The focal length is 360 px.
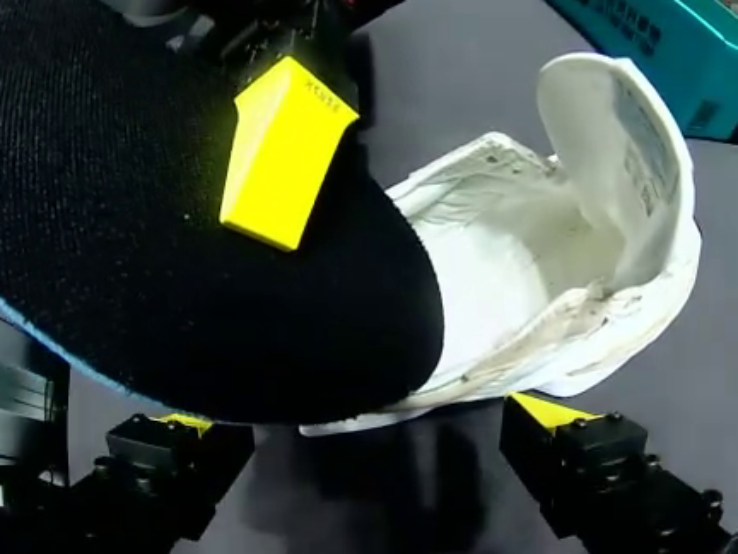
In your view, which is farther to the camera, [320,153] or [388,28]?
[388,28]

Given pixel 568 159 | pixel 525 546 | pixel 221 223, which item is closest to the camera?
pixel 221 223

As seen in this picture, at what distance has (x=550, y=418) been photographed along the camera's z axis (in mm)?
84

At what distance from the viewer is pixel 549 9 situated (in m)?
0.41

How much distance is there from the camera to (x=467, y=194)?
0.503 feet

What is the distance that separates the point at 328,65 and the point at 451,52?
34.4cm

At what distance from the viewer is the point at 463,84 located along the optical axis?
0.31 metres

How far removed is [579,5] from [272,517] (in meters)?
0.67

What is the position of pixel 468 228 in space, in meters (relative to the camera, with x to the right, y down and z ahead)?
(0.050, -0.025, 0.177)

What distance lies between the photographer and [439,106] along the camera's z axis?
0.30m

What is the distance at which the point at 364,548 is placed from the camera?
16.0 centimetres

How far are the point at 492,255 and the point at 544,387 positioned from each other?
0.08 meters

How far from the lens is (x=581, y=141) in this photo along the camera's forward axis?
104 mm

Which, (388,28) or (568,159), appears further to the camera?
(388,28)

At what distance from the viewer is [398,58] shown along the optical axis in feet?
1.11

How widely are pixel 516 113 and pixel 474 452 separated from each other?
0.928ft

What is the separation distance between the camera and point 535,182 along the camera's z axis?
0.471 feet

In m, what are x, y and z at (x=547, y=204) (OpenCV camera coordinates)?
(0.086, -0.035, 0.157)

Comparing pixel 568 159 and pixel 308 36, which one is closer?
pixel 308 36

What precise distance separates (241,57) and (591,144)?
0.13 m

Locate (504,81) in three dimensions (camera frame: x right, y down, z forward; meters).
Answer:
(0.139, -0.200, 0.314)

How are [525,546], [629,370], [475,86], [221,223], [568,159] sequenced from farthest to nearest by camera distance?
[475,86]
[629,370]
[525,546]
[568,159]
[221,223]

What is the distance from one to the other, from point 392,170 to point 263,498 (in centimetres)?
24.2
